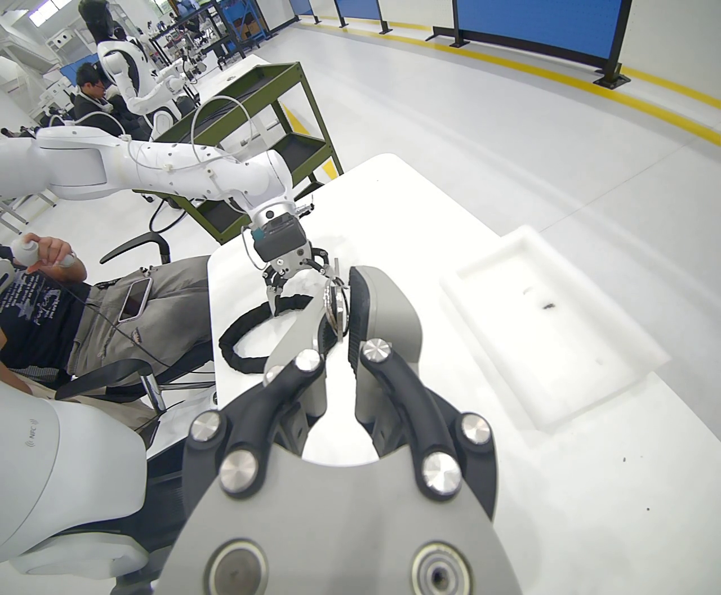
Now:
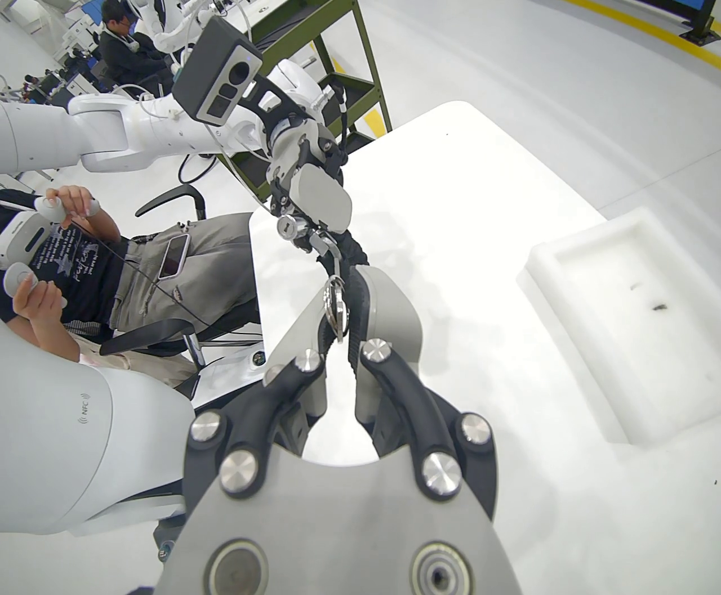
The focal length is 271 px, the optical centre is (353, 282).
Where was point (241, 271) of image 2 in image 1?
[201, 313]
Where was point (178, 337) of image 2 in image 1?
[136, 380]
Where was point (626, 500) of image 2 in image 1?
[539, 483]
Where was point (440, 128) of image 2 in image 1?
[373, 175]
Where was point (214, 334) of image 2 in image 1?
[174, 375]
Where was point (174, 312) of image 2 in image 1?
[132, 353]
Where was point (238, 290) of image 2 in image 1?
[198, 331]
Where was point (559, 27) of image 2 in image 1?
[489, 86]
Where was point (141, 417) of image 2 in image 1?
[88, 447]
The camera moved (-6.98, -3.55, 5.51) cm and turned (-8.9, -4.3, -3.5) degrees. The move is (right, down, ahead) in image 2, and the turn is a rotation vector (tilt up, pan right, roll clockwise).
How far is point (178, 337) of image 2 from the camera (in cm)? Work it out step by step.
In image 1: (136, 380)
Lens distortion: too large to triangulate
Estimated depth ≈ 80.6 cm
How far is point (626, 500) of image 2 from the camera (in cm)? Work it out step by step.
In image 1: (539, 483)
Lens distortion: too large to triangulate
Estimated depth ≈ 24.9 cm
